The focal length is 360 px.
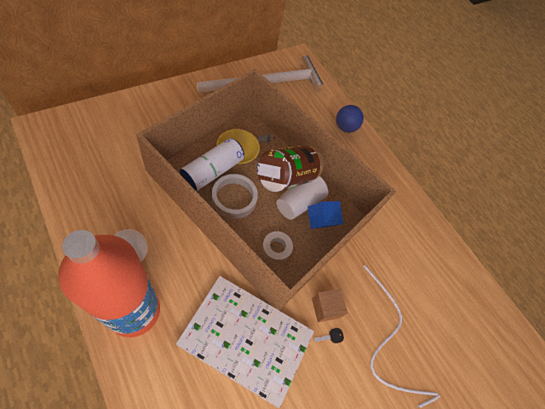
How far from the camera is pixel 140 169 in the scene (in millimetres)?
758

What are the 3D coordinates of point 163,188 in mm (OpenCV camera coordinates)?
(-223, -32, 736)

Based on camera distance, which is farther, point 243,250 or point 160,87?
point 160,87

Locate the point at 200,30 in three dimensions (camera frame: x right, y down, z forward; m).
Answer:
(-0.200, -0.483, 0.994)

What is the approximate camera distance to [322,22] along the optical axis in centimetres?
214.6

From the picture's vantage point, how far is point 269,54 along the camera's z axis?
994 mm

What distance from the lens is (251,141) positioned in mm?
823

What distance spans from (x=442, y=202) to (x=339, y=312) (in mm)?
1229

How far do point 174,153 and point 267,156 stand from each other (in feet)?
0.851

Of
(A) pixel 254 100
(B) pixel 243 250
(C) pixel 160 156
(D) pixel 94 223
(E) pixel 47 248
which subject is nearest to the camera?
(B) pixel 243 250

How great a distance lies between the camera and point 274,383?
586mm

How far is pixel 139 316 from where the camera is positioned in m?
0.517

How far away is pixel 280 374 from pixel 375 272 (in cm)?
28.0

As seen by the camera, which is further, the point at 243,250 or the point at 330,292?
the point at 330,292

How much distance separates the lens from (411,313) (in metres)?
0.705

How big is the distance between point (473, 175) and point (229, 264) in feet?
5.048

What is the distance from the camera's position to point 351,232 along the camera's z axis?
63.1 cm
